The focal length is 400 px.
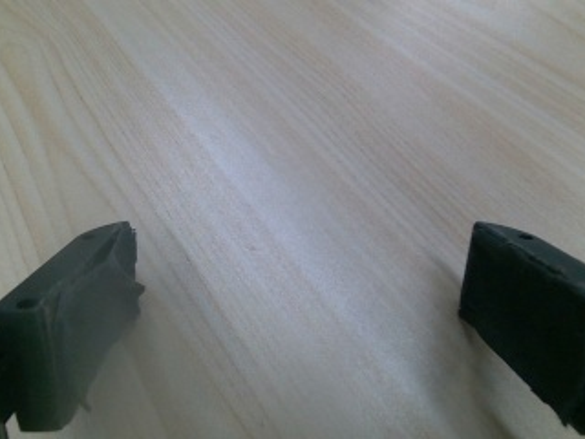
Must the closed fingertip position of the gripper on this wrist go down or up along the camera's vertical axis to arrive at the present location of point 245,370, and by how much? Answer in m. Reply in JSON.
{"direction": "down", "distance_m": 0.030}

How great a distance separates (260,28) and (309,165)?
2.67 inches

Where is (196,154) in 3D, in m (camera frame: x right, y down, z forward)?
(-0.030, -0.021, 0.124)

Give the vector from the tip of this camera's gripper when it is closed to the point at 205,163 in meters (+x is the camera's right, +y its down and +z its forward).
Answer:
(-0.027, -0.024, 0.010)

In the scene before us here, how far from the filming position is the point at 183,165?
0.399 ft

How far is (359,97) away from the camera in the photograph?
0.140 metres

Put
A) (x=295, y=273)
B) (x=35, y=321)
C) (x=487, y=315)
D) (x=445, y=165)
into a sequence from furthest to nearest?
(x=445, y=165) > (x=295, y=273) > (x=487, y=315) > (x=35, y=321)

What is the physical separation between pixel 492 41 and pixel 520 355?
128 millimetres

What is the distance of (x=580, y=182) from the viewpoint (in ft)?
0.419

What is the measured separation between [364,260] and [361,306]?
0.043 ft

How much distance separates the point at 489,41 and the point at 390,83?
4.8 cm

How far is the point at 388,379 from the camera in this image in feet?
0.315

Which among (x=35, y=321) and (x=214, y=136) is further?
(x=214, y=136)

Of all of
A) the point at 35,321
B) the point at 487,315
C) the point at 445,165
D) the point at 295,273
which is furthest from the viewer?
the point at 445,165

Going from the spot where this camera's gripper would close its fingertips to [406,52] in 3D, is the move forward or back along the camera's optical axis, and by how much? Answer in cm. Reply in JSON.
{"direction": "forward", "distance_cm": 4.0}

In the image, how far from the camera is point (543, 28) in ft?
0.536

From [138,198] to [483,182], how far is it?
10.5 centimetres

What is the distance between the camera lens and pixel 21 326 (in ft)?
0.182

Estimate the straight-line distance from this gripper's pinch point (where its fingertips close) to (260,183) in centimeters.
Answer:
2.1

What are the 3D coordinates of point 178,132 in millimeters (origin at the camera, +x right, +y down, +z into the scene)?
(-37, -28, 128)

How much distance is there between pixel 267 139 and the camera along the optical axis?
0.128 metres

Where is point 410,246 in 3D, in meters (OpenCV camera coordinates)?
(0.033, 0.007, 0.113)

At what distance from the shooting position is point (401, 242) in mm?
114

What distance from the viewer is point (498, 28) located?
0.531 ft

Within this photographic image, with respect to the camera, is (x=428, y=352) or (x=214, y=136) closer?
(x=428, y=352)

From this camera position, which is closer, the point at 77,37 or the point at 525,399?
the point at 525,399
